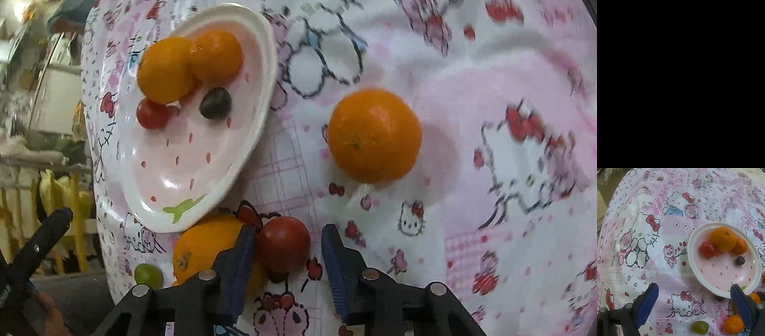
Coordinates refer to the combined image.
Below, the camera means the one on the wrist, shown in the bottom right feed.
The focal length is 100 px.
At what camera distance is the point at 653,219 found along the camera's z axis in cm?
24.0

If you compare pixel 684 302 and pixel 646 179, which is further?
pixel 646 179

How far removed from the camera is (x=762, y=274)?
0.22 metres

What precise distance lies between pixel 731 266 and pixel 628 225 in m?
0.27

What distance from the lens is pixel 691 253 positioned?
204 mm

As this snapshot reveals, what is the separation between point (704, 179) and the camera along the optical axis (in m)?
0.36

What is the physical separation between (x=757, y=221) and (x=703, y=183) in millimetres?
273

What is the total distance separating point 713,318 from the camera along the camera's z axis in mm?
167

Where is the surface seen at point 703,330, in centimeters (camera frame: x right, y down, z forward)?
(3.5, 13.7, 13.7)

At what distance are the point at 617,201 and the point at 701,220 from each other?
28.2cm

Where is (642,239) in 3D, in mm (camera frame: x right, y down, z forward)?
(-81, -28, 206)

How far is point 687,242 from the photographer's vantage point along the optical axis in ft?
0.77

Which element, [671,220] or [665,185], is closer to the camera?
[671,220]

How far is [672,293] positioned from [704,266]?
8.9 centimetres

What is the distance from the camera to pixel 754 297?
153 millimetres

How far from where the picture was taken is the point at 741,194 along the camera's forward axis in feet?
1.21

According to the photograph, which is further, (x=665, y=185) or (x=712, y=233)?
(x=665, y=185)
